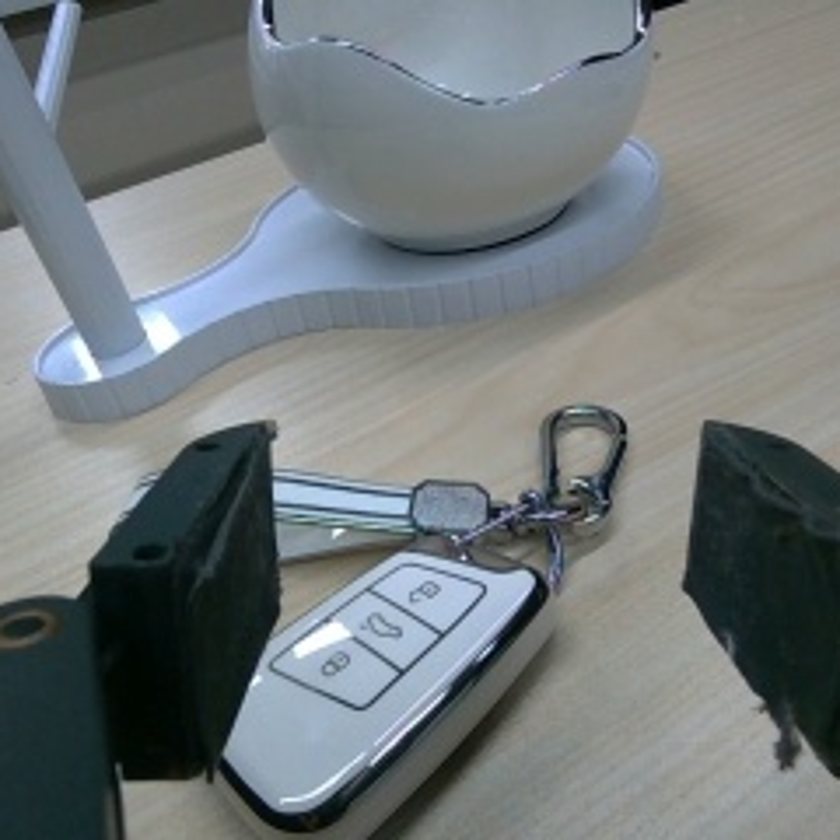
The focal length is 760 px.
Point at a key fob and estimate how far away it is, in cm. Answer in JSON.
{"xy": [390, 670], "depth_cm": 13.4}
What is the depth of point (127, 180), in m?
1.355
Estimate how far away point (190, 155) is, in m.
1.389
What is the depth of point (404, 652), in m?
0.136
